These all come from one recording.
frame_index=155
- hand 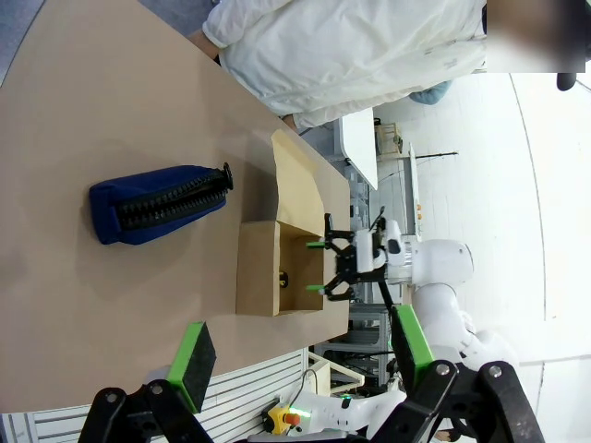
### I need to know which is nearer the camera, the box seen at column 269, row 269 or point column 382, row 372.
box seen at column 269, row 269

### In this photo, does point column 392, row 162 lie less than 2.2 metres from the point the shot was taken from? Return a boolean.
False

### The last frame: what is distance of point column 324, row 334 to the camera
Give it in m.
1.01

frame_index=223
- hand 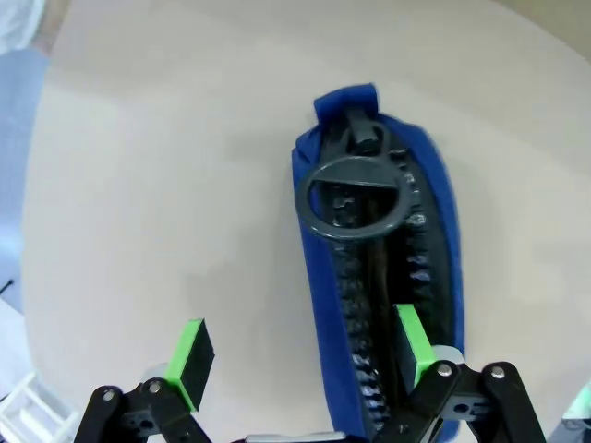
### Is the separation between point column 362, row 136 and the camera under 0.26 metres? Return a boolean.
True

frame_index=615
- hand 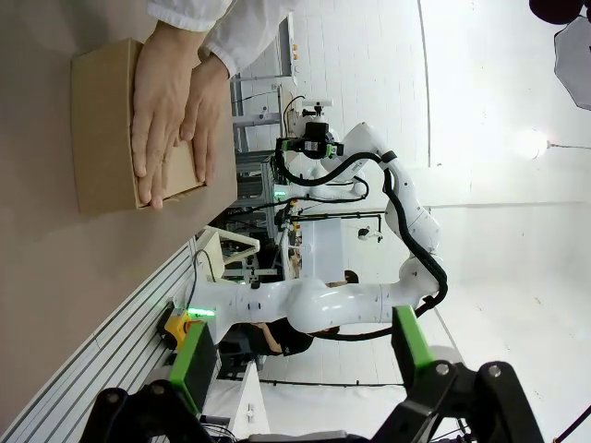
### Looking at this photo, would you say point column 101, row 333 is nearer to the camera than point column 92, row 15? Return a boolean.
False

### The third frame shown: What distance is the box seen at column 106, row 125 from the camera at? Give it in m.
0.29

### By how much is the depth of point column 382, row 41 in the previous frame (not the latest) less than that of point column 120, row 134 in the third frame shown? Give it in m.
0.09

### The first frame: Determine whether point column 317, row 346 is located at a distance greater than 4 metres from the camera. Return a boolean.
False

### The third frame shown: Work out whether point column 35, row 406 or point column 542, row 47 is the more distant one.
point column 542, row 47

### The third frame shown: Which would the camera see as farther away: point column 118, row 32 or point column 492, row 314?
point column 492, row 314

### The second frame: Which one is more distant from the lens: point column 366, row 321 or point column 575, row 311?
point column 575, row 311

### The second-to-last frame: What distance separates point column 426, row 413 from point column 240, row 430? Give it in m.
0.25

